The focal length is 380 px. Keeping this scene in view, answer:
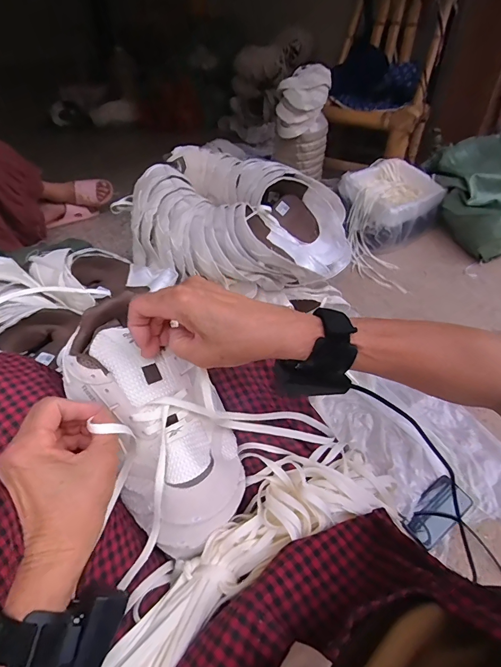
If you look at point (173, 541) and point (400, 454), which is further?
point (400, 454)

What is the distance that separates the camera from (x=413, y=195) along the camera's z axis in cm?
139.1

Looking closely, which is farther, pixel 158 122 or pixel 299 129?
pixel 158 122

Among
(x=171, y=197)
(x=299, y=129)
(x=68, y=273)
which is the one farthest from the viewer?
(x=299, y=129)

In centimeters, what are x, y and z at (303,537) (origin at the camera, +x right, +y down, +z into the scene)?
(4.8, 18.4, 34.1)

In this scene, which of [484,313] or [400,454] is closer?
[400,454]

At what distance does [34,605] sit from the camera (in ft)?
0.79

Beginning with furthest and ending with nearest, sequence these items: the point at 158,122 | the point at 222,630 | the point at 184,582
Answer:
the point at 158,122
the point at 184,582
the point at 222,630

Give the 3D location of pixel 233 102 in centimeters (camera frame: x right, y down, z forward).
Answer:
(-10.0, -134.5, 219.4)

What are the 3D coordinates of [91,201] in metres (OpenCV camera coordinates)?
(-0.591, -0.491, 1.401)

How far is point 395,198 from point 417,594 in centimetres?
137.7

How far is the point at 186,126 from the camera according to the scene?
83.26 inches

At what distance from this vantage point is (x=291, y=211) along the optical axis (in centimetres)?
91.9

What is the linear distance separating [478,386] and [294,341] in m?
0.15

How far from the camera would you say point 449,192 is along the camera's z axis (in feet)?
4.30

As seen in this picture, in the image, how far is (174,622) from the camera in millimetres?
314

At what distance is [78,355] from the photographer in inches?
14.27

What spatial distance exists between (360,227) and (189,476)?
1.15 metres

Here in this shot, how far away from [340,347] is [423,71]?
5.176 feet

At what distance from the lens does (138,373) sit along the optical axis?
372mm

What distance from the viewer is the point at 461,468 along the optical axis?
0.82 meters

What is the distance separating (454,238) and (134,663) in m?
1.47

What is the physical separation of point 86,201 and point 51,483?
1.37m
